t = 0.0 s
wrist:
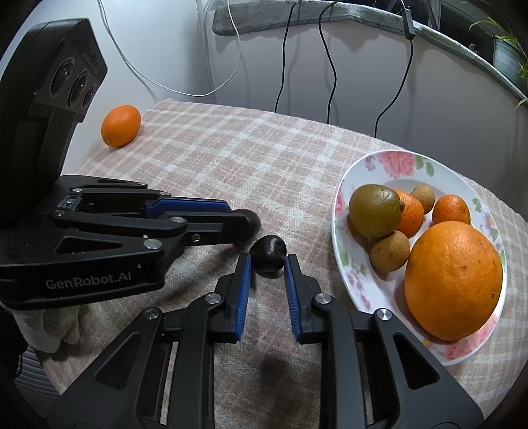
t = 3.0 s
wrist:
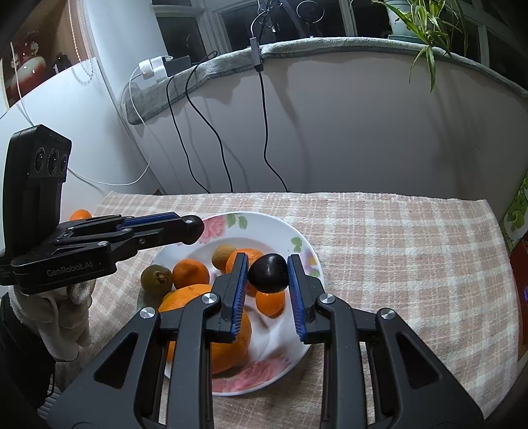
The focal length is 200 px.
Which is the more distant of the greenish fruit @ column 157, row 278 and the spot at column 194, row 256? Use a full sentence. Of the greenish fruit @ column 157, row 278 and the spot at column 194, row 256, the one with the larger depth is the spot at column 194, row 256.
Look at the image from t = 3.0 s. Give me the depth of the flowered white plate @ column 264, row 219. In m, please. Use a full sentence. From the lens, the flowered white plate @ column 264, row 219 is about 0.205m away.
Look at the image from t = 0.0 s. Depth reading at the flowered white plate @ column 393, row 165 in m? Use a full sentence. The flowered white plate @ column 393, row 165 is at a depth of 0.151m.
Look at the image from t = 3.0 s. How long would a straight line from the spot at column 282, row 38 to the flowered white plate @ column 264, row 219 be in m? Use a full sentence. From the spot at column 282, row 38 to the flowered white plate @ column 264, row 219 it is 1.117m.
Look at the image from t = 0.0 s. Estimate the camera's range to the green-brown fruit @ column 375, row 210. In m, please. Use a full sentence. Relative to the camera, the green-brown fruit @ column 375, row 210 sits at a depth of 0.099m.
